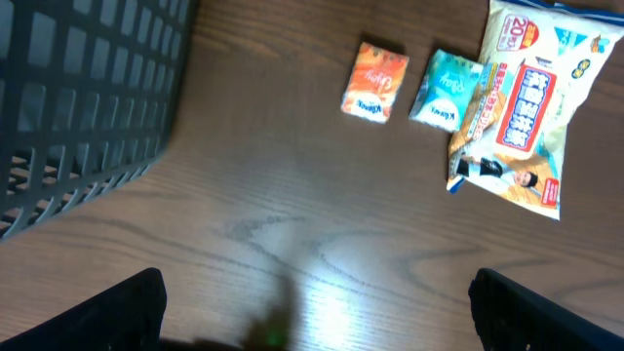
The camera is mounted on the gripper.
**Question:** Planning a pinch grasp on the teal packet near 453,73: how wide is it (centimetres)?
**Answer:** Best guess: 5.1 centimetres.

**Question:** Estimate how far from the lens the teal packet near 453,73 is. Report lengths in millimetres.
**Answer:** Estimated at 325 millimetres.

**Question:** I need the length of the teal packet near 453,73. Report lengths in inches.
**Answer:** That's around 2.9 inches.

